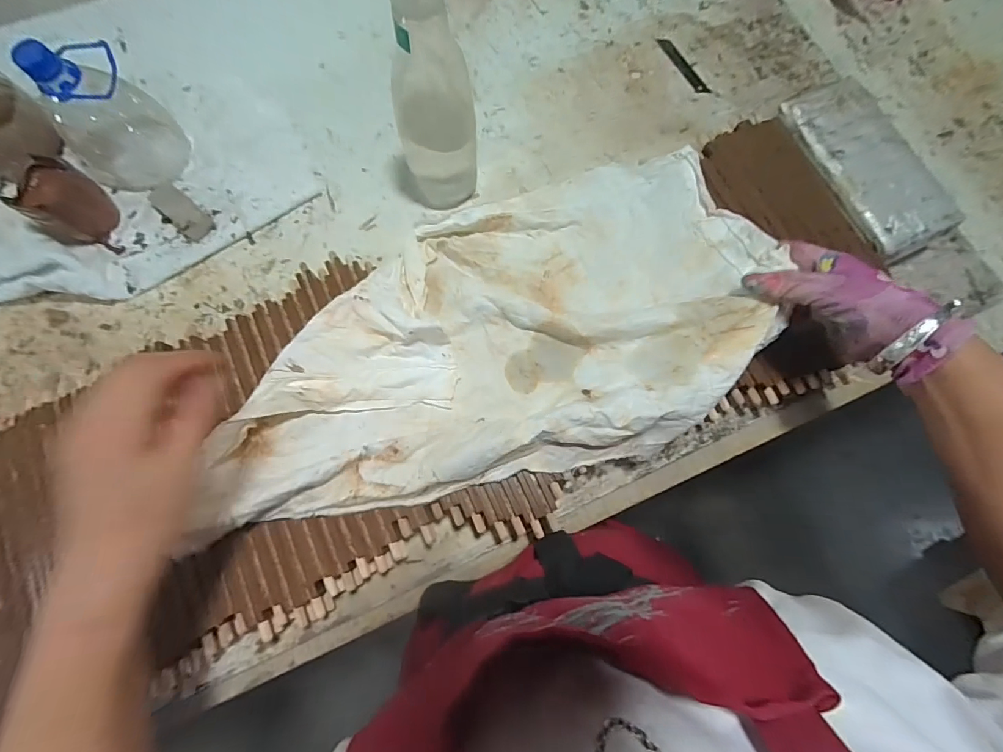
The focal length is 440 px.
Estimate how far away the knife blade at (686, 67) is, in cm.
56.6
